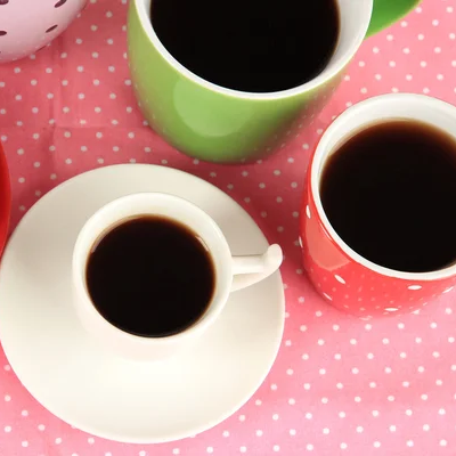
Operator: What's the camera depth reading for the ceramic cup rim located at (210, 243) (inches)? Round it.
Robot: 22 in
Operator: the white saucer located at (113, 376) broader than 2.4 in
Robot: Yes
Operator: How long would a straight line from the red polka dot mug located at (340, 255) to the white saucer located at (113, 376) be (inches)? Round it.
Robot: 4 in
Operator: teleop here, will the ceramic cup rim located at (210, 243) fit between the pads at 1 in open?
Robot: No
